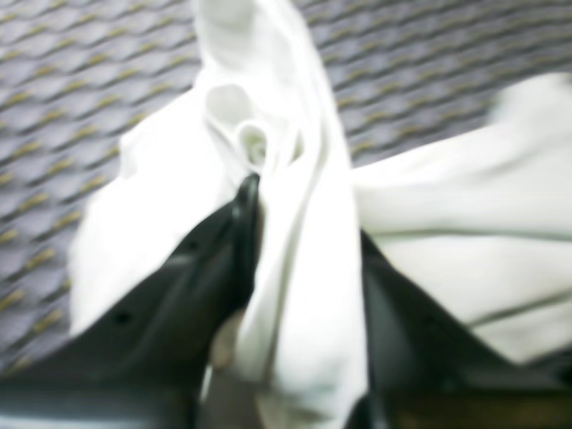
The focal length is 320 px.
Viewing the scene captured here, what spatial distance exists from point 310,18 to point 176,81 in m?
0.116

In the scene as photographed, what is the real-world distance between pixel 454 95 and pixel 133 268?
0.251 metres

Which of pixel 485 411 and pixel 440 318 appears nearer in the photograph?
pixel 485 411

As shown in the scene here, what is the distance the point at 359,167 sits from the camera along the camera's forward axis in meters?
0.215

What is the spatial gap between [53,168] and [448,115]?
0.279 meters

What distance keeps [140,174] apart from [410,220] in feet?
0.543

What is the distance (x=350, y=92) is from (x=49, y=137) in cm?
21.4

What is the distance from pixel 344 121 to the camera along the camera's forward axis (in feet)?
0.760

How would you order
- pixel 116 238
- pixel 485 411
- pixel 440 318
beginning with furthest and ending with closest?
pixel 116 238 > pixel 440 318 > pixel 485 411

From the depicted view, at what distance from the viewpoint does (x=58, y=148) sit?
0.216 meters

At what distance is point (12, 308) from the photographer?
0.619 ft

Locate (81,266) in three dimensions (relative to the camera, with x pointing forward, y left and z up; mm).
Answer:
(192, 124, -31)

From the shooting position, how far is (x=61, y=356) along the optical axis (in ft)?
0.168

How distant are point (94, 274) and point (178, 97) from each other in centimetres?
13.2

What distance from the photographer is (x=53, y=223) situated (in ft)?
0.666

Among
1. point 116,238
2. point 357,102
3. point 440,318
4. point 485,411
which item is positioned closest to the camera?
point 485,411

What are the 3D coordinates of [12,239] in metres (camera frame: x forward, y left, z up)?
(0.199, 0.174, -0.016)

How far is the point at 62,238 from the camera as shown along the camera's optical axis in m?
0.201

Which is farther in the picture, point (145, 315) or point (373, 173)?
point (373, 173)

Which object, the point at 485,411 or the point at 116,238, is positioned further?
the point at 116,238

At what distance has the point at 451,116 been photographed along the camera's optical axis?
0.782ft

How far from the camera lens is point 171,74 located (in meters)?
0.235

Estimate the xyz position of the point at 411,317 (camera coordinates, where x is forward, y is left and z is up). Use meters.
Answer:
(0.066, -0.025, -0.021)
